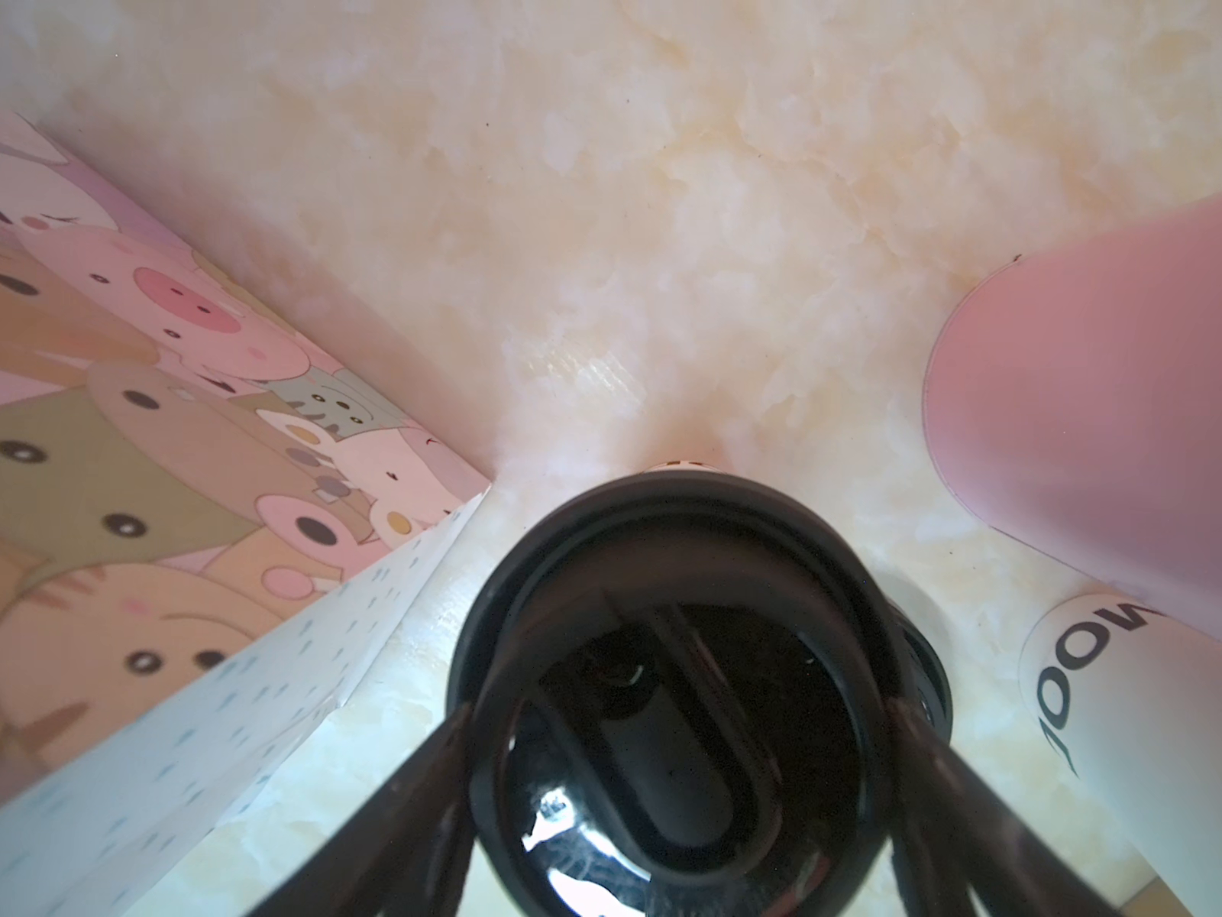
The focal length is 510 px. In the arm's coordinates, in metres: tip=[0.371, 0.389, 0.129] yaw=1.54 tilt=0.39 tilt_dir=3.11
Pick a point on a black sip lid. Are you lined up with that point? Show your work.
Black sip lid: at (677, 635)
Spot straight below the gripper: (674, 728)
Gap right in the picture ≈ 0.000 m
Gap up in the picture ≈ 0.021 m
Picture right, in the arm's axes = (cos(yaw), sin(yaw)) = (cos(1.54), sin(1.54)) = (0.031, 1.000)
Picture up, in the arm's axes = (-sin(yaw), cos(yaw)) = (-1.000, 0.031)
Move = gap right × picture right + gap up × picture up = 0.000 × (0.031, 1.000) + 0.021 × (-1.000, 0.031) = (-0.021, 0.001) m
Target = tip + move = (0.371, 0.389) + (-0.021, 0.001) = (0.350, 0.390) m
Length of the move = √((-0.021)² + 0.001²) = 0.021 m
Lined up (within 0.02 m)? 0.021 ≥ 0.02, so no
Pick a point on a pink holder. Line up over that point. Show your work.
Pink holder: at (1168, 381)
Spot straight below the gripper: (674, 728)
Gap right in the picture ≈ 0.098 m
Gap up in the picture ≈ 0.060 m
Picture right, in the arm's axes = (cos(yaw), sin(yaw)) = (cos(1.54), sin(1.54)) = (0.031, 1.000)
Picture up, in the arm's axes = (-sin(yaw), cos(yaw)) = (-1.000, 0.031)
Move = gap right × picture right + gap up × picture up = 0.098 × (0.031, 1.000) + 0.060 × (-1.000, 0.031) = (-0.057, 0.100) m
Target = tip + move = (0.371, 0.389) + (-0.057, 0.100) = (0.314, 0.489) m
Length of the move = √((-0.057)² + 0.100²) = 0.115 m
Lined up to begin with (within 0.02 m)? 0.115 ≥ 0.02, so no
